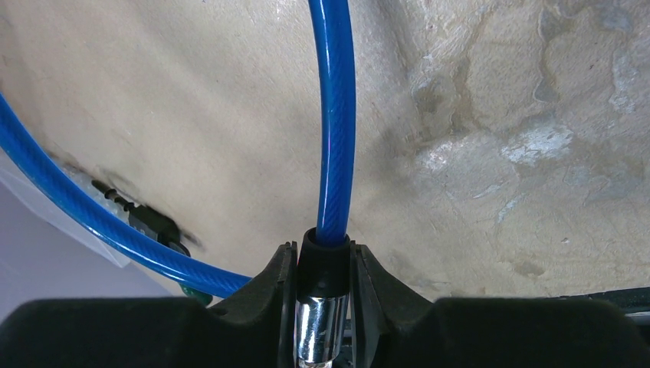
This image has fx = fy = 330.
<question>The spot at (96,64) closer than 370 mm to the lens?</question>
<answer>Yes.</answer>
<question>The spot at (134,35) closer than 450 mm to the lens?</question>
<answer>Yes.</answer>
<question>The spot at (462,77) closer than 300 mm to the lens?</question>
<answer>Yes.</answer>
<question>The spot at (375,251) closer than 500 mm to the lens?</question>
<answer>Yes.</answer>
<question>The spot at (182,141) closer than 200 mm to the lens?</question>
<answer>No.</answer>
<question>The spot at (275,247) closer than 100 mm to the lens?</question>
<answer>No.</answer>
